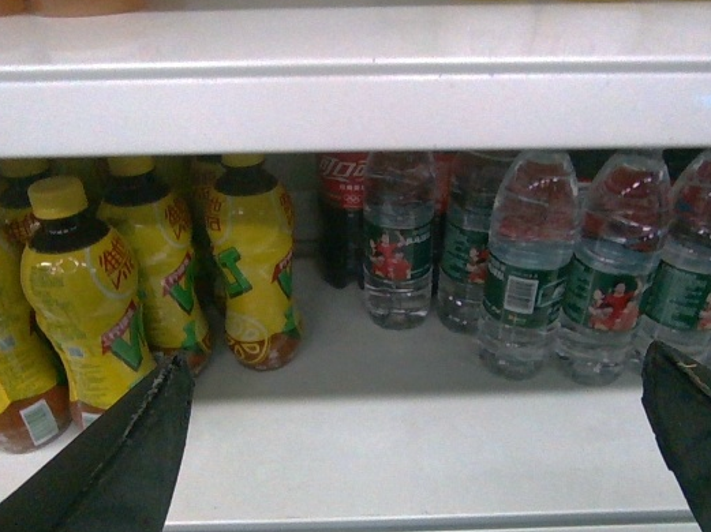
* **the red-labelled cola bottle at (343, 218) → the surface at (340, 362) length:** 5.4 inches
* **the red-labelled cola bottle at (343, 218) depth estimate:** 20.8 inches
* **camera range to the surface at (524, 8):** 12.9 inches
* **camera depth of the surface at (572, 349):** 17.6 inches
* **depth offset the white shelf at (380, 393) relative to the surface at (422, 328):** -2.8 inches
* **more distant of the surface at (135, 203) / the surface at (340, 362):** the surface at (340, 362)
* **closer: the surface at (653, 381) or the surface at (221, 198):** the surface at (653, 381)
